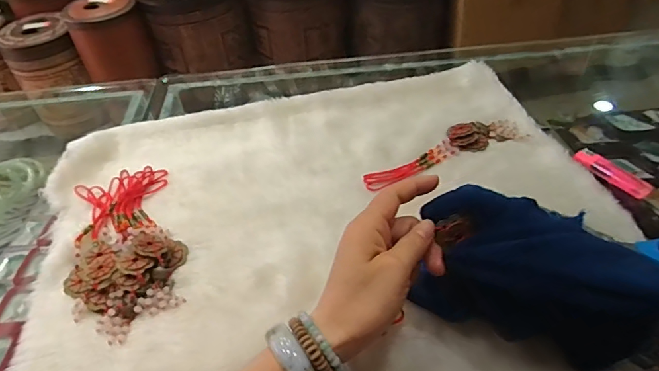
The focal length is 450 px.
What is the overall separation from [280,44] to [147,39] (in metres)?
0.50

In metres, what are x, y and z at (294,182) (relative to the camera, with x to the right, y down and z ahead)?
(-0.039, -0.003, 0.498)

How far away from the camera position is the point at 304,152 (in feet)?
1.75

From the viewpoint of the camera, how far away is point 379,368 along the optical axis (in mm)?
356

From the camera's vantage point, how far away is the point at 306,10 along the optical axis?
170.1cm

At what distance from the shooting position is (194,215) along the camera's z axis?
0.48 m

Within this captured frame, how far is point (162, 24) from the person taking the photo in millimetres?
1665

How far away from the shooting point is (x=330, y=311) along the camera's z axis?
11.83 inches

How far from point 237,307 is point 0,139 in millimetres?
2090

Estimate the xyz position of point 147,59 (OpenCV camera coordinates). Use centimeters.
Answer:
(-70.0, -48.3, 173.5)

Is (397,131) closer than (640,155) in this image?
Yes

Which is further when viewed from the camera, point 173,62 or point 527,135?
point 173,62

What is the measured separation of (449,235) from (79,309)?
327 millimetres

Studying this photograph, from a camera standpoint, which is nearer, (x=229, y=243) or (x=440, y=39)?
(x=229, y=243)

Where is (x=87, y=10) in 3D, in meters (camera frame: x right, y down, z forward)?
(-0.866, -0.624, 1.612)

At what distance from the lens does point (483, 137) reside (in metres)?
0.55

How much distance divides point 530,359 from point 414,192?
158 millimetres

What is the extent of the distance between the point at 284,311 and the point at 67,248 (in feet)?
0.76

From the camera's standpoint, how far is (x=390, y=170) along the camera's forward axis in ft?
1.67

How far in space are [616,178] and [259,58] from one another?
5.215ft

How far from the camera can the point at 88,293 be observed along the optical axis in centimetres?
40.3

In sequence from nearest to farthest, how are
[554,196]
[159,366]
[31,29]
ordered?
[159,366], [554,196], [31,29]

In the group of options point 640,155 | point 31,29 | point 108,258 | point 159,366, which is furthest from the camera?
point 31,29
